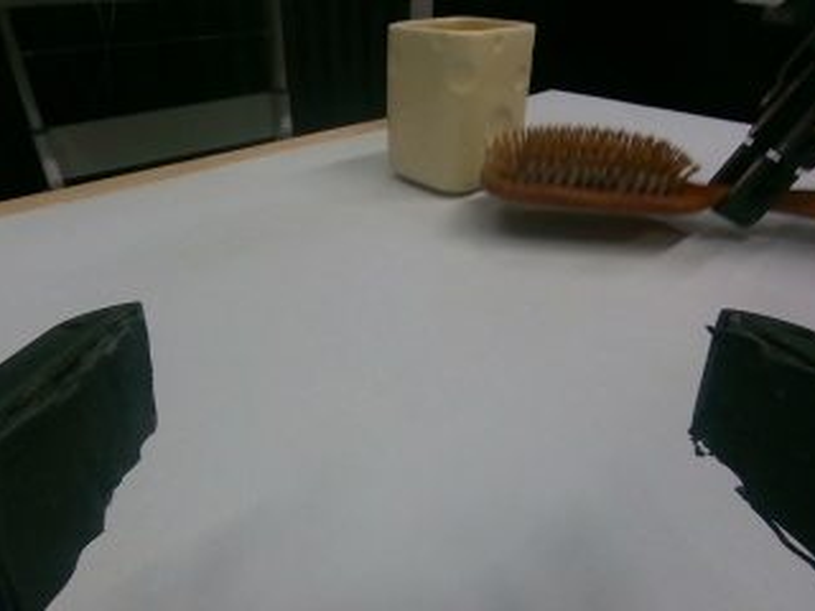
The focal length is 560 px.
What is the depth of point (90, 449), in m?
0.07
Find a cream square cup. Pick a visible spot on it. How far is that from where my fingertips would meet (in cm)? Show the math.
Where the fingertips would meet: pixel (419, 342), depth ≈ 11.4 cm
Cream square cup: pixel (459, 100), depth ≈ 36.7 cm
Ahead = object depth − fingertip depth = 36.7 − 11.4 = 25.3 cm
Right of the fingertips ≈ 4.9 cm
Down from the fingertips ≈ -14.4 cm
Distance = √(ahead² + right² + down²) = √(25.3² + 4.9² + (-14.4)²) = 29.5 cm
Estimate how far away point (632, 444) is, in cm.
20.1
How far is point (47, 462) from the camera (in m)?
0.07
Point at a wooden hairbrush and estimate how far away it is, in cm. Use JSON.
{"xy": [597, 169], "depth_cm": 32.8}
